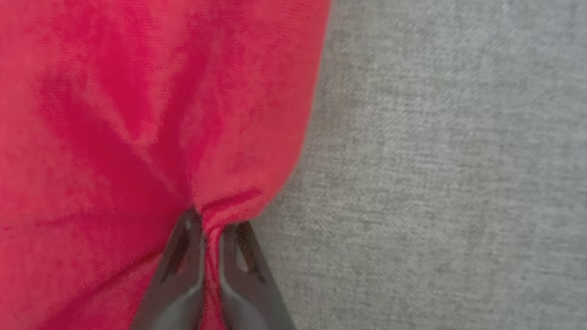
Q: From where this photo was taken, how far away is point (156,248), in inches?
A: It's about 3.8 in away.
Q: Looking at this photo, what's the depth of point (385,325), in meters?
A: Its depth is about 0.100 m.
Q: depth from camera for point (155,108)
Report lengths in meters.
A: Its depth is about 0.094 m.
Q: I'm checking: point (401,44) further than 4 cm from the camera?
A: yes
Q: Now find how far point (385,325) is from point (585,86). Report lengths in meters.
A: roughly 0.070 m
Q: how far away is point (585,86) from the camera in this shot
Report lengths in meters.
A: The camera is 0.103 m from point (585,86).
